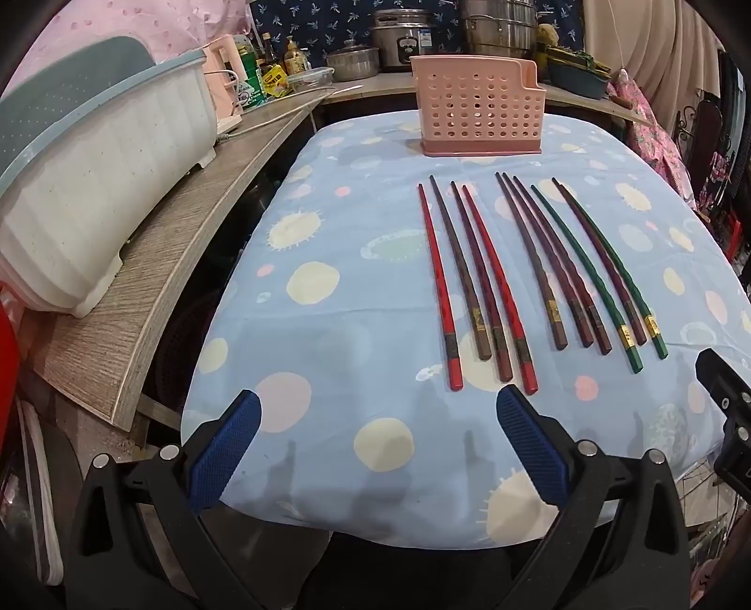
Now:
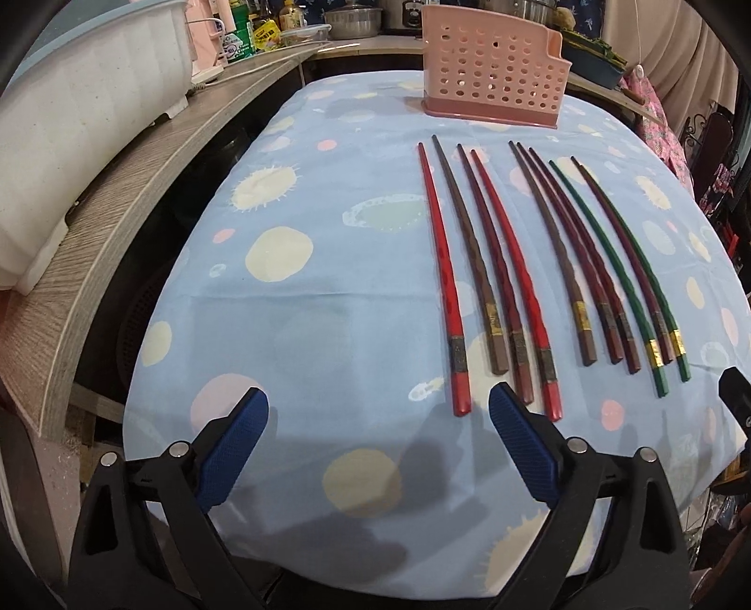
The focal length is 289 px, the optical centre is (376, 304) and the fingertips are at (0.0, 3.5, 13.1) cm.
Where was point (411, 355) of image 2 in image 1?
[417, 350]
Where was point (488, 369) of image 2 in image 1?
[476, 356]
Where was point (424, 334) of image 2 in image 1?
[426, 334]
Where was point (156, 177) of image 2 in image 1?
[206, 222]
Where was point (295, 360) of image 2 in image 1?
[330, 359]
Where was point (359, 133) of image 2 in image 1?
[369, 179]
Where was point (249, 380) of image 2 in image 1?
[295, 376]
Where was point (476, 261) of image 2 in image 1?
[465, 277]
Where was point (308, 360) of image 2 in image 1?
[339, 358]
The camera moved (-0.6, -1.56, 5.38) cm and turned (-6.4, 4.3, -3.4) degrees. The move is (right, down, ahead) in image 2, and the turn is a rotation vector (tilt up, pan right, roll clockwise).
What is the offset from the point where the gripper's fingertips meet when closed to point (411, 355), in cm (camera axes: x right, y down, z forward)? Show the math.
In image 1: (417, 350)
Lens distortion: small
Without the rotation = (417, 350) rotated by (6.4, -4.3, 3.4) degrees = (393, 319)
Parallax in y = 319 - 355 = -36 px
Pixels from centre = 319 - 304 = 15 px
Depth = (focal length * move down - pixels from centre * move ahead) / parallax = (289 * (-1.56) - 15 * 5.38) / (-36) = (-450.84 - 80.7) / (-36) = -531.54 / (-36) = 14.8 cm
Right of the camera = (x - centre x) * depth / focal length = (411 - 376) * 14.8 / 289 = 1.8 cm
Down from the camera = (y - centre y) * depth / focal length = (355 - 304) * 14.8 / 289 = 2.6 cm
From the fingertips = (right, down, depth) - fingertips = (1.8, 2.6, 14.8) - (0.0, 3.5, 13.1) = (1.8, -0.9, 1.7) cm
Between the fingers? no
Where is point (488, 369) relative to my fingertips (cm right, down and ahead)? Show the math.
In image 1: (476, 356)
Lens distortion: small
Without the rotation = (476, 356) rotated by (6.4, -4.3, 3.4) degrees = (449, 327)
Parallax in y = 327 - 369 = -42 px
Pixels from centre = 327 - 304 = 23 px
Depth = (focal length * move down - pixels from centre * move ahead) / parallax = (289 * (-1.56) - 23 * 5.38) / (-42) = (-450.84 - 123.74) / (-42) = -574.58 / (-42) = 13.7 cm
Right of the camera: about 5.7 cm
Down from the camera: about 3.3 cm
From the fingertips = (right, down, depth) - fingertips = (5.7, 3.3, 13.7) - (0.0, 3.5, 13.1) = (5.7, -0.2, 0.6) cm
Between the fingers? no
